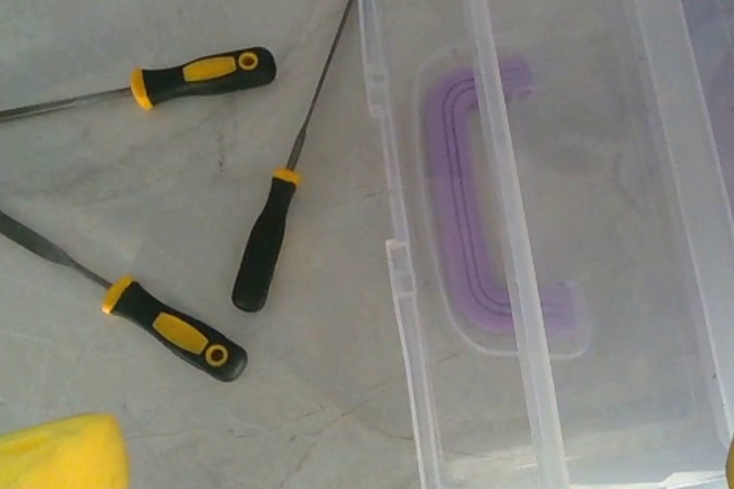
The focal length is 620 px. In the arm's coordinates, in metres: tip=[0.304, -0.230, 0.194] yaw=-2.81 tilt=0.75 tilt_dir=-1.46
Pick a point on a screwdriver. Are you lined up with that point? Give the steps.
Screwdriver: at (263, 250)
Going straight down, the gripper lands at: (341, 410)
Offset right in the picture: about -0.034 m
Offset up in the picture: about 0.064 m
Picture right, in the arm's axes = (cos(yaw), sin(yaw)) = (cos(-2.81), sin(-2.81)) = (-0.946, -0.326)
Picture up, in the arm's axes = (-sin(yaw), cos(yaw)) = (0.326, -0.946)
Move = offset right * picture right + offset up * picture up = -0.034 * (-0.946, -0.326) + 0.064 * (0.326, -0.946) = (0.053, -0.049) m
Target = tip + move = (0.304, -0.230) + (0.053, -0.049) = (0.357, -0.279) m
Length of the move = sqrt(0.053^2 + (-0.049)^2) = 0.072 m
Lined up (within 0.02 m)? 0.072 >= 0.02, so no
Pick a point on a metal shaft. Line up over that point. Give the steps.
Metal shaft: at (300, 138)
Going straight down, the gripper lands at: (341, 410)
Offset right in the picture: about -0.022 m
Offset up in the picture: about 0.118 m
Picture right, in the arm's axes = (cos(yaw), sin(yaw)) = (cos(-2.81), sin(-2.81)) = (-0.946, -0.326)
Picture up, in the arm's axes = (-sin(yaw), cos(yaw)) = (0.326, -0.946)
Move = offset right * picture right + offset up * picture up = -0.022 * (-0.946, -0.326) + 0.118 * (0.326, -0.946) = (0.059, -0.104) m
Target = tip + move = (0.304, -0.230) + (0.059, -0.104) = (0.363, -0.334) m
Length of the move = sqrt(0.059^2 + (-0.104)^2) = 0.120 m
Lined up before moving (within 0.02 m)? 0.120 >= 0.02, so no
